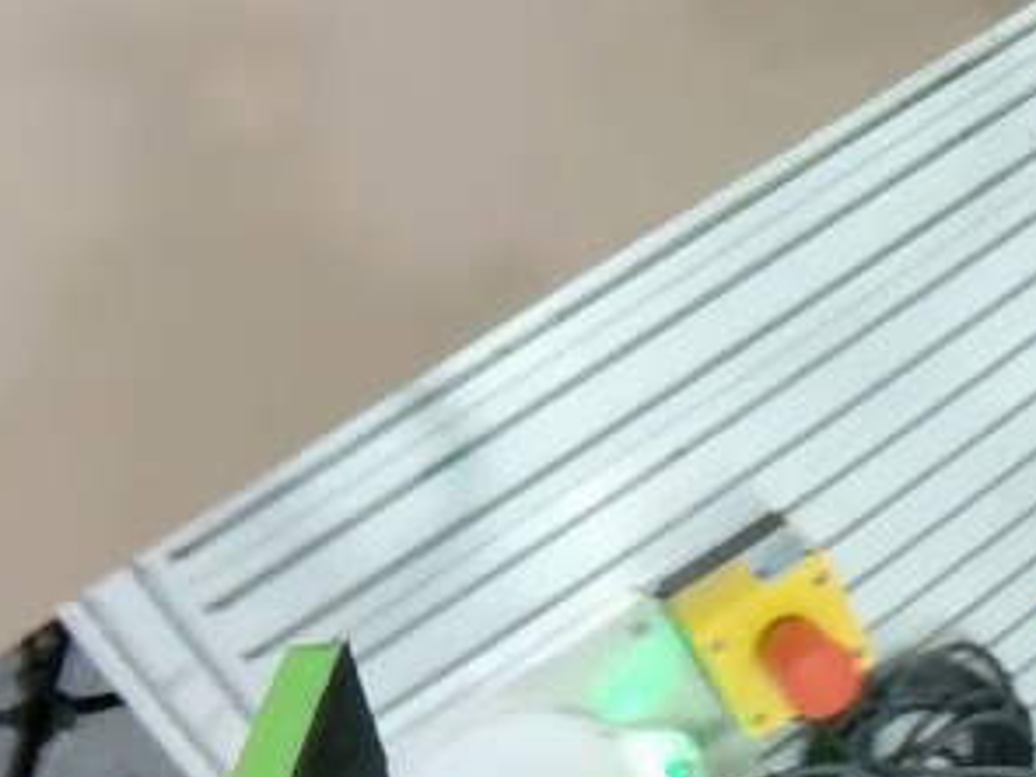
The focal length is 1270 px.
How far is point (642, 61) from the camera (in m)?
0.428
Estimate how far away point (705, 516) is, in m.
0.624
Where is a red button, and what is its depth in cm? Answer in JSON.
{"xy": [820, 677], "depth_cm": 54.6}
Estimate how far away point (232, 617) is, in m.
0.551
